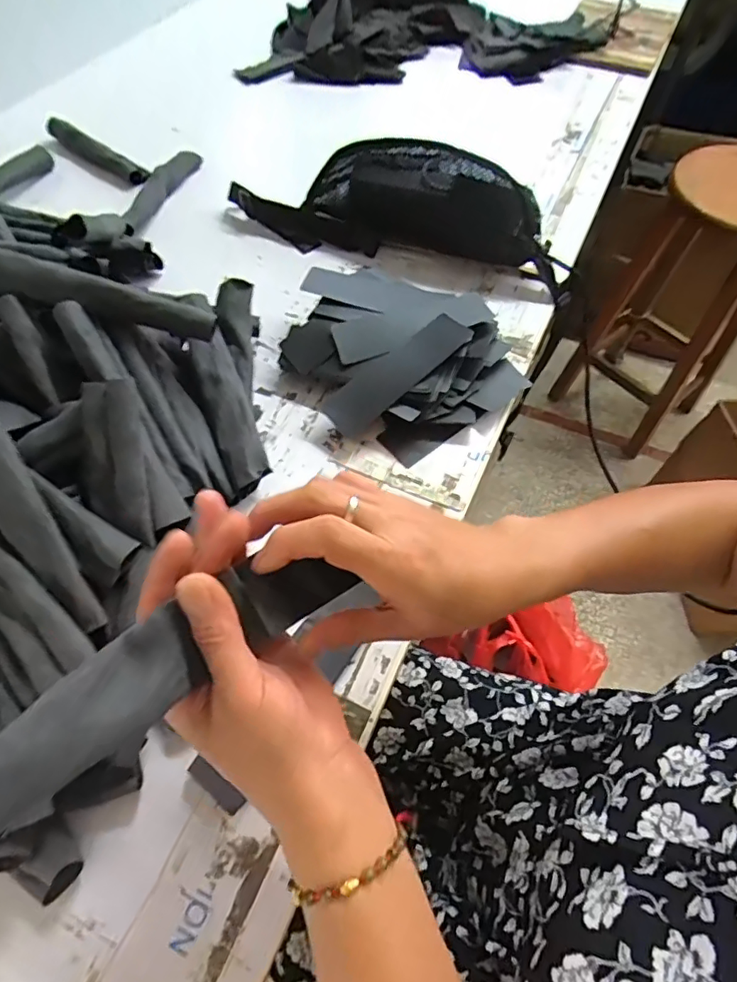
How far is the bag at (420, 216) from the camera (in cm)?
61.6
